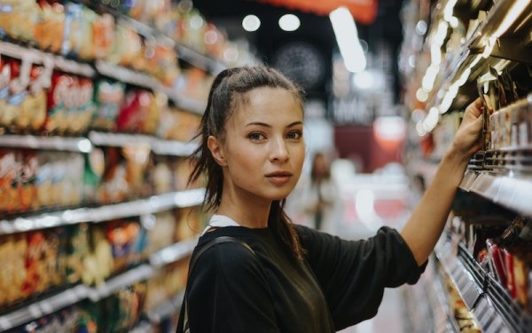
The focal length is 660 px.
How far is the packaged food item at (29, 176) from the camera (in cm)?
291.2
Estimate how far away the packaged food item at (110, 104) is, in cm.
366.8
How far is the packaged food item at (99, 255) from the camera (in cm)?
358.0
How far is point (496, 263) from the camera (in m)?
1.384
